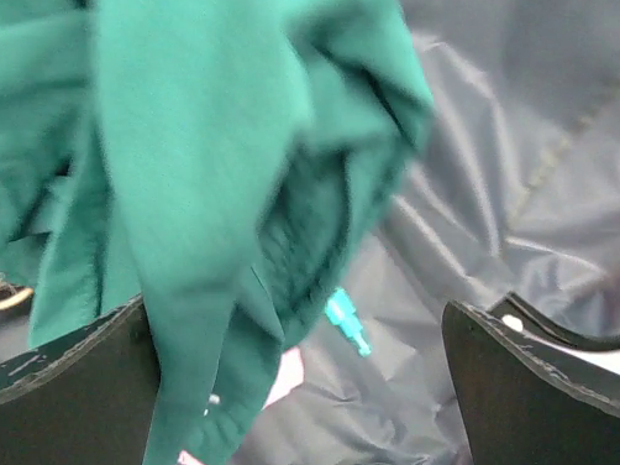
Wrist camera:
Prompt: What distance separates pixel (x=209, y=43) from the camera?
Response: 0.113m.

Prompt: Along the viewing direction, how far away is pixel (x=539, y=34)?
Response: 0.474m.

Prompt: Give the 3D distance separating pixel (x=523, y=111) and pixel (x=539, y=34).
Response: 0.075m.

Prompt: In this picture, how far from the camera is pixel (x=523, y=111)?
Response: 0.506m.

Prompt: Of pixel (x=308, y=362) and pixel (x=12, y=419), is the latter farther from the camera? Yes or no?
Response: No.

